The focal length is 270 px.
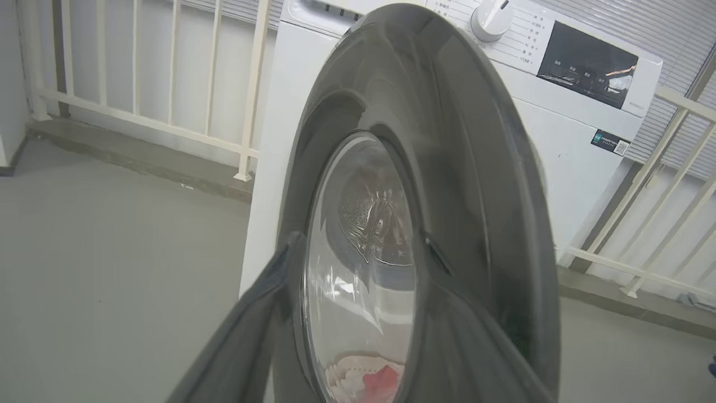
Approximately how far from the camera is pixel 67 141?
1329mm

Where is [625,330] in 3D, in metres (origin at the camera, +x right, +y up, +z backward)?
(1.366, -0.580, -1.341)

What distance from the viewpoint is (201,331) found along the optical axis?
0.711m

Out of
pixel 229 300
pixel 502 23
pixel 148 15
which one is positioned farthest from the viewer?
pixel 148 15

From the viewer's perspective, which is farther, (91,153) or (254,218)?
(91,153)

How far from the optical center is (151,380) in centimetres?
57.1

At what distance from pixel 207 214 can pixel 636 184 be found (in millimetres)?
2195

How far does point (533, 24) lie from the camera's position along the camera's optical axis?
39.0 cm

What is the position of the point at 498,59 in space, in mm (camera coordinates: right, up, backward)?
(207, 235, -398)

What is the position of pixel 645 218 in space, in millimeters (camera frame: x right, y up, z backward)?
(1620, -2, -1474)

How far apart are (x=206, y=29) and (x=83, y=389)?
1.370 m

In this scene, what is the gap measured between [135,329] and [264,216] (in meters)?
0.493

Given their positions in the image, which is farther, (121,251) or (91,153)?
(91,153)

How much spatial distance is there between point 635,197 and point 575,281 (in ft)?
1.864

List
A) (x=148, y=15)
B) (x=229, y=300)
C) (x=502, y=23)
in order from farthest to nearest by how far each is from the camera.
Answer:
(x=148, y=15) > (x=229, y=300) > (x=502, y=23)

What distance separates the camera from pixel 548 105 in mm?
424

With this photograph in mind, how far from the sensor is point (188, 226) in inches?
43.88

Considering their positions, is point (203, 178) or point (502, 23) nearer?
point (502, 23)

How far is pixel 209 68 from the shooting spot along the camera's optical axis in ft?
4.051

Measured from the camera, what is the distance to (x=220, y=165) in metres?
1.508

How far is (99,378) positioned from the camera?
0.541 meters

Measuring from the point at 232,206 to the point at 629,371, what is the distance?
6.167ft

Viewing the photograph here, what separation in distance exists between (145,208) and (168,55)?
2.390 ft
